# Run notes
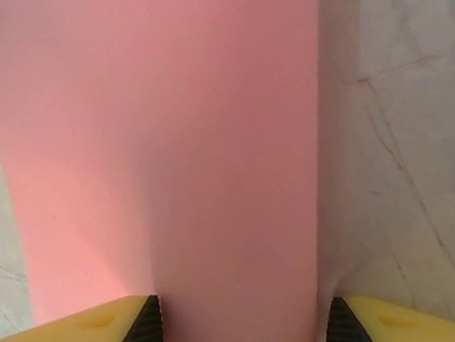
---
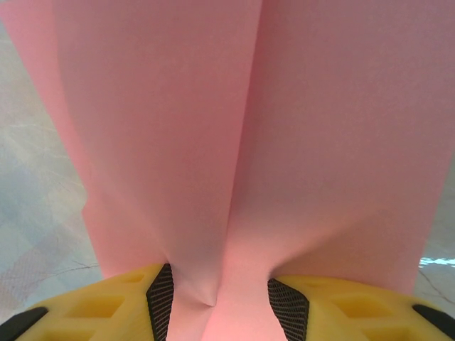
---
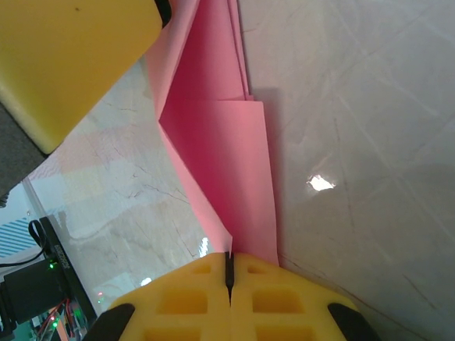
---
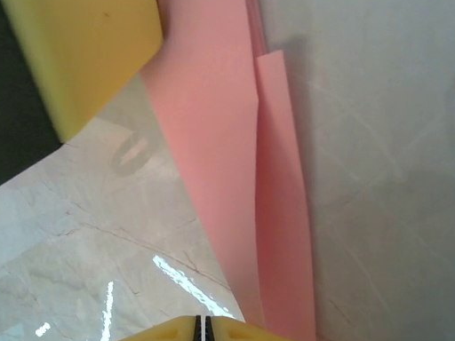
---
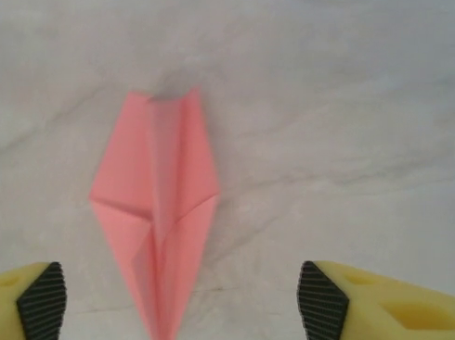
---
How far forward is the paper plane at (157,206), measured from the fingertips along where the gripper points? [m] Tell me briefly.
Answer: Approximately 0.167 metres.
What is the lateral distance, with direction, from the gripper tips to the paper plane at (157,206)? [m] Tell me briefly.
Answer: Probably 0.017 metres to the left.
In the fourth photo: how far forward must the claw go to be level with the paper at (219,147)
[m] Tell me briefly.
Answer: About 0.022 metres.
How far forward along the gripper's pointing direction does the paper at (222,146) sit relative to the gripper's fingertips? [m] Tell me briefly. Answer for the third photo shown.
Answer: Approx. 0.011 metres.
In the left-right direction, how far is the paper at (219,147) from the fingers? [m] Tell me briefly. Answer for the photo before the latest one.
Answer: Maybe 0.004 metres to the right.
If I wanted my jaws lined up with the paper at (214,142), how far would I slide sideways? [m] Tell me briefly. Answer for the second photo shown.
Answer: Probably 0.004 metres to the left.
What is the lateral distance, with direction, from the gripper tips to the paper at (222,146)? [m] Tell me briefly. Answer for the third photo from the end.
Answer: Around 0.003 metres to the left.
